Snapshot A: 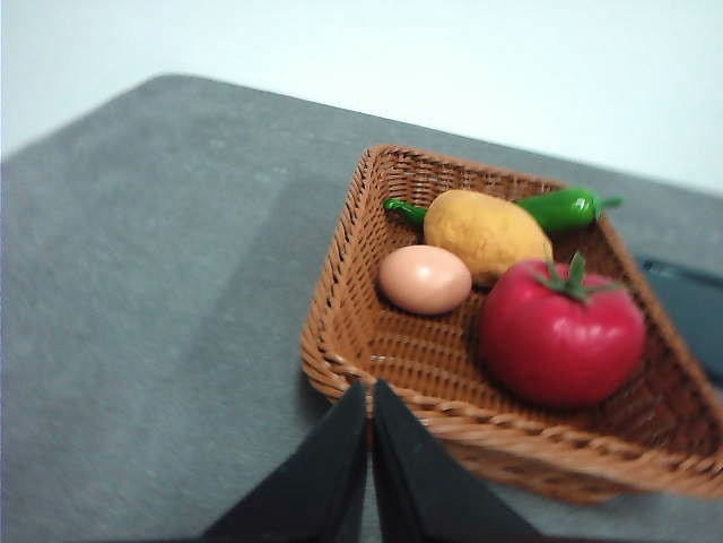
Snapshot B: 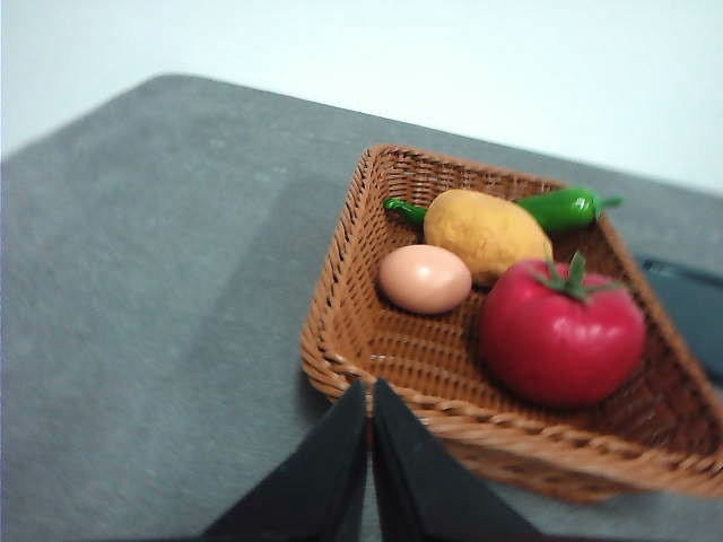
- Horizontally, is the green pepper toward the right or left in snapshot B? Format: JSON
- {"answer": "right"}
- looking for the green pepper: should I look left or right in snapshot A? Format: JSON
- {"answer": "right"}
